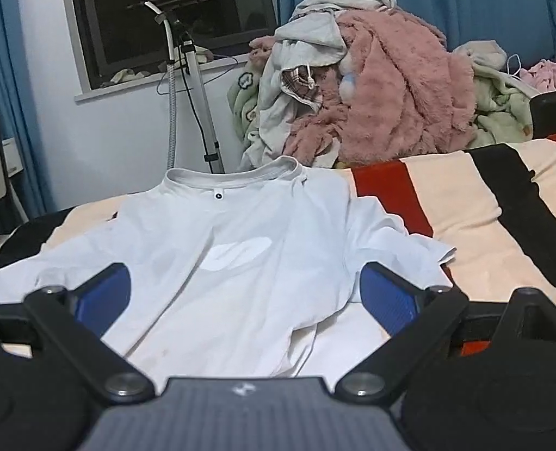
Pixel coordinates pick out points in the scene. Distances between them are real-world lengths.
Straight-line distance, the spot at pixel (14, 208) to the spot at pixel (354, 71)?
~143.8 centimetres
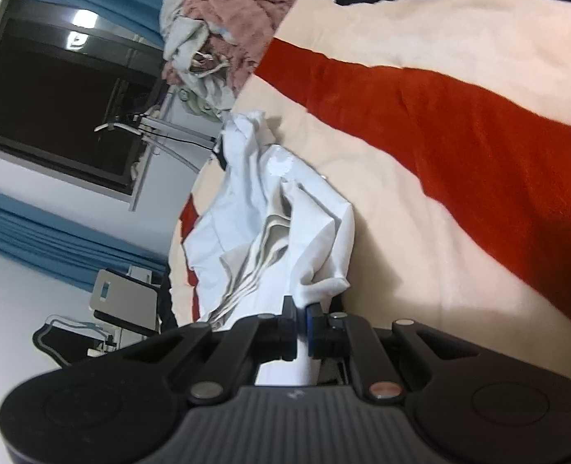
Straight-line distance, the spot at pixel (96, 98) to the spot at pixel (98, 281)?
~113.6 centimetres
